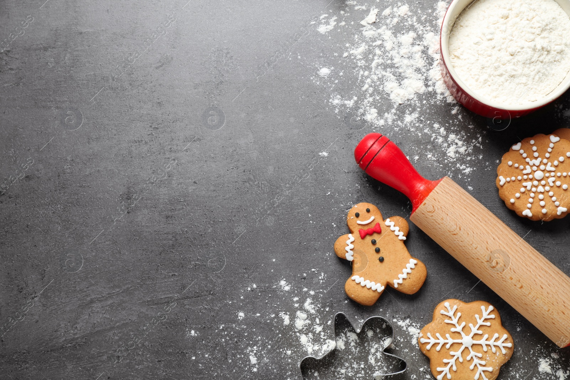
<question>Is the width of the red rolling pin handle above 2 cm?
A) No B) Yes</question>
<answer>B</answer>
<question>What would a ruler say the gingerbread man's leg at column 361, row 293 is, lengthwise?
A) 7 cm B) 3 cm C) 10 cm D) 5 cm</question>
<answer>B</answer>
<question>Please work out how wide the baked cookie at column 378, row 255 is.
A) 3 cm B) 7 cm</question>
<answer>B</answer>
